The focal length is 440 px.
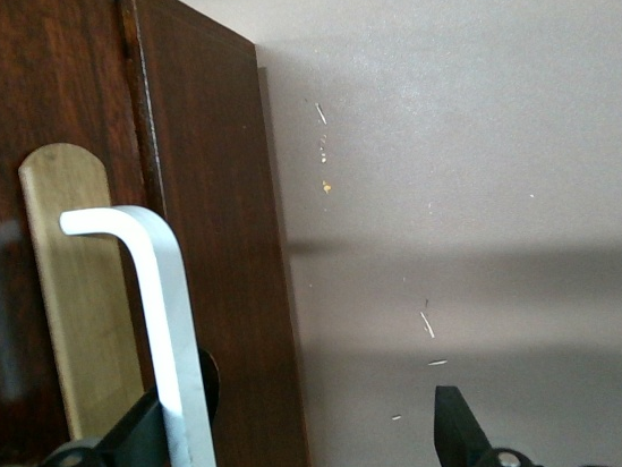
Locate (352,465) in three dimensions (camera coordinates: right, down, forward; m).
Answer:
(0.028, 0.155, 0.292)

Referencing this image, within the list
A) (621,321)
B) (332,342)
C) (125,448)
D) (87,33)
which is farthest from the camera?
(332,342)

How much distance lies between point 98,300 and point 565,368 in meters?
0.237

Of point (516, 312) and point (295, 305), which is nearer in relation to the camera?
point (516, 312)

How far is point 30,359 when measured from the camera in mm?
124

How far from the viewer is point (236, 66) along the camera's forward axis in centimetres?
24.4

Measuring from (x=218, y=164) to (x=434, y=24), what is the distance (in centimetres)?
14.0

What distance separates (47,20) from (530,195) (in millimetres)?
225

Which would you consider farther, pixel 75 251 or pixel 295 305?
pixel 295 305

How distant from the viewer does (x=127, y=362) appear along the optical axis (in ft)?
0.504

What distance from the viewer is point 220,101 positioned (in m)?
0.225

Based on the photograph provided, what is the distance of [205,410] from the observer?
0.140 metres

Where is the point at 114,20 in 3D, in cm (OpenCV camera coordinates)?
(-7.2, -7.9, 16.5)

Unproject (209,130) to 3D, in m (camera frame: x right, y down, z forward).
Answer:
(-0.048, -0.049, 0.212)

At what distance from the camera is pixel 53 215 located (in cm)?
13.2

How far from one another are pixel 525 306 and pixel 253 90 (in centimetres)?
20.0

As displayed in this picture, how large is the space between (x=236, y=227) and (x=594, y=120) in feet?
0.629

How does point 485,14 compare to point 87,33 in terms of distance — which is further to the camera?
point 485,14

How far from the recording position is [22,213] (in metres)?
0.126

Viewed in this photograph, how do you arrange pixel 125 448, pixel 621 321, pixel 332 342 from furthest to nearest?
pixel 332 342 > pixel 621 321 > pixel 125 448

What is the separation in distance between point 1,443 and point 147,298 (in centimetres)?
4.9

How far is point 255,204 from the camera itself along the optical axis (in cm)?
25.2

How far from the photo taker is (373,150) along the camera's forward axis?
257mm
